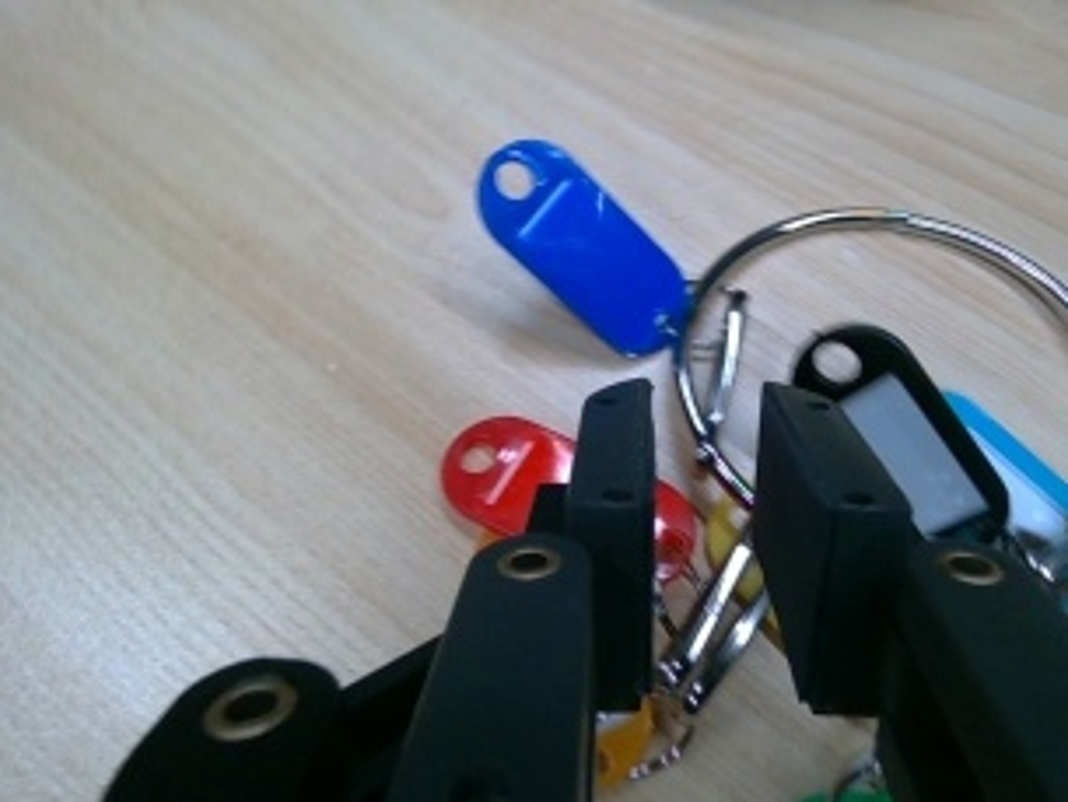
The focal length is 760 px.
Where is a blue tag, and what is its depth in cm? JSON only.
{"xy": [565, 229], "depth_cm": 13.5}
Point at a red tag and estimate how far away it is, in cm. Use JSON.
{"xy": [505, 457], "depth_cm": 13.3}
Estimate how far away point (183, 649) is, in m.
0.123
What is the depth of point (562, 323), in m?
0.151
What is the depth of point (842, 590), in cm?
7.6
